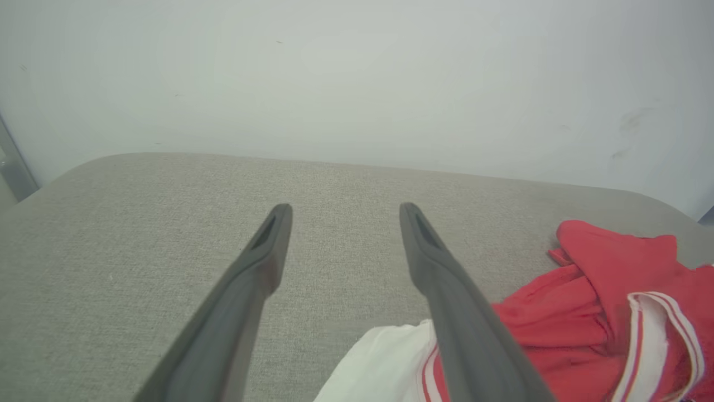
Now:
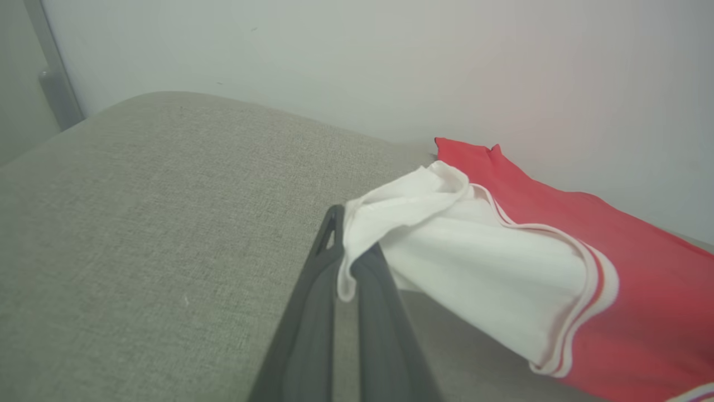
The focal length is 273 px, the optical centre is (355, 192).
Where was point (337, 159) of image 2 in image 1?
[236, 178]
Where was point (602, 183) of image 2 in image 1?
[485, 160]
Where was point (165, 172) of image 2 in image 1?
[98, 209]
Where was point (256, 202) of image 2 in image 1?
[165, 216]
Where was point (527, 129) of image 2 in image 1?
[409, 130]
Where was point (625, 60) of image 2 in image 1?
[460, 63]
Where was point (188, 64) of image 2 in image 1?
[122, 132]
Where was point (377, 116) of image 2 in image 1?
[289, 144]
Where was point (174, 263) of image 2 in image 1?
[104, 259]
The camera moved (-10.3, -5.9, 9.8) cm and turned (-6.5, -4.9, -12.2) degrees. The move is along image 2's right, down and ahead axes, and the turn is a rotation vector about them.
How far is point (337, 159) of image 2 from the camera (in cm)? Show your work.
Same point in image 1: (236, 178)
Lens distortion: small
Corrected for the turn = (236, 178) rotated by (6.5, 4.9, 12.2) degrees = (270, 126)
Parallax in x = 270 - 337 = -67 px
Pixels from centre = 270 - 355 = -85 px
Depth = (focal length * move right - pixels from centre * move ahead) / parallax = (273 * (-10.3) - (-85) * 9.8) / (-67) = (-2811.9 - (-833)) / (-67) = -1978.9 / (-67) = 29.5 cm
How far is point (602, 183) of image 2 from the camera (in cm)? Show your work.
Same point in image 1: (485, 160)
Lens distortion: too large to triangulate
Depth: about 52.8 cm
